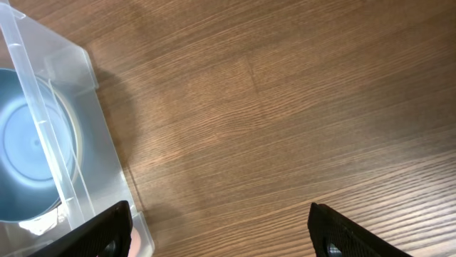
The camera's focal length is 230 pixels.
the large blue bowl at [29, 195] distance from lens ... 0.337 metres.
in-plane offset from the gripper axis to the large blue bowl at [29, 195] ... Left by 0.291 metres, down by 0.159 metres.
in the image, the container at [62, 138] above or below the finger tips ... Above.
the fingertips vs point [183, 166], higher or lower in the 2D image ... Lower.
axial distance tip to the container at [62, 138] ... 0.145 metres.
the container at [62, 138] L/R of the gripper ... Left.
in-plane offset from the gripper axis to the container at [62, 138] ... Left by 0.176 metres, down by 0.041 metres.
